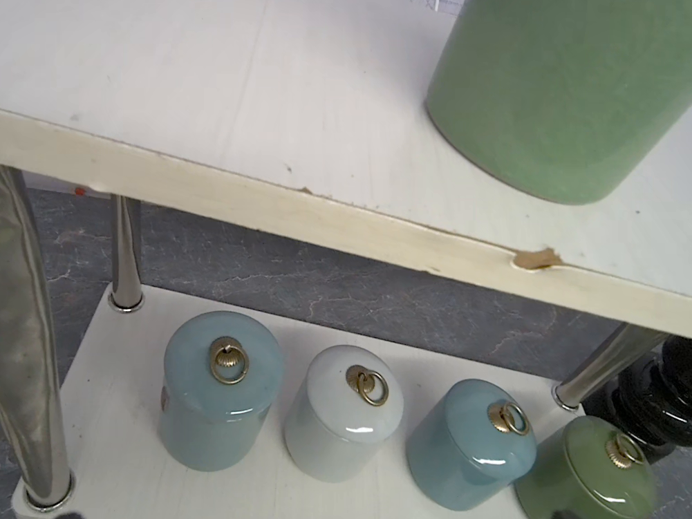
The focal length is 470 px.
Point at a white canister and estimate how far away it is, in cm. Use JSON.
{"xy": [348, 409], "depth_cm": 32.0}
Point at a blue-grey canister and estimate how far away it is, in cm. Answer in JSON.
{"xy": [224, 354], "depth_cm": 30.3}
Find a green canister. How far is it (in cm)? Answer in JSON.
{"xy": [592, 478], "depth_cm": 34.8}
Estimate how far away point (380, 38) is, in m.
0.21
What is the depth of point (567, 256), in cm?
13.9
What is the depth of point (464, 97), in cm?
15.5
